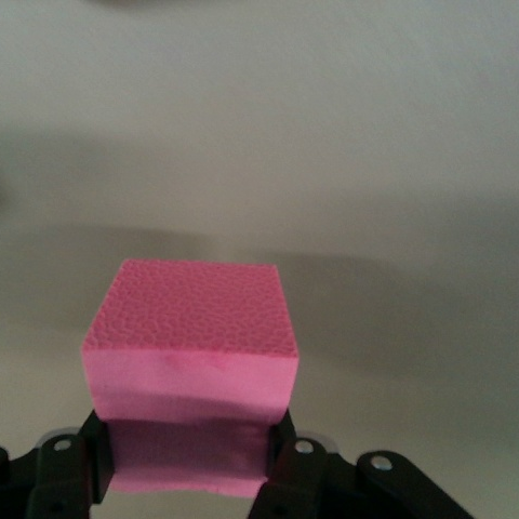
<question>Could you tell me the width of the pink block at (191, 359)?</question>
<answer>About 6.1 cm.</answer>
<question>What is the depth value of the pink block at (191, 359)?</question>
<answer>That's 12.0 cm.</answer>
